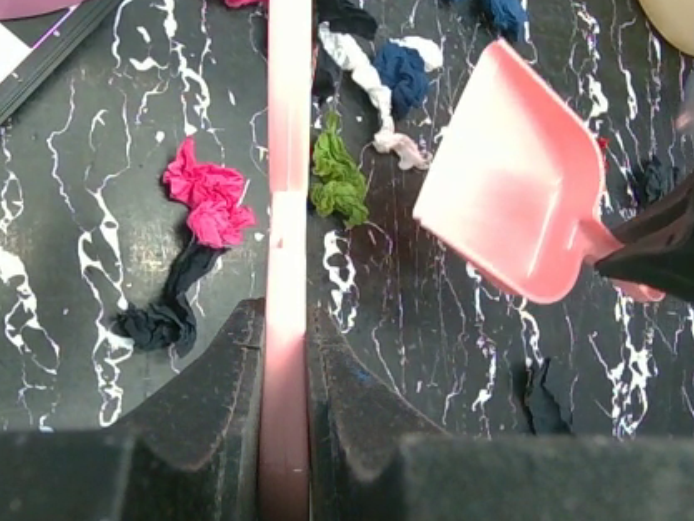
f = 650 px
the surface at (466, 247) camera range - 40.3cm
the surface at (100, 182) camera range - 37.8cm
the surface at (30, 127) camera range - 36.0cm
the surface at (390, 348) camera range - 47.6cm
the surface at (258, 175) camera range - 43.6cm
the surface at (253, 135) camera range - 43.8cm
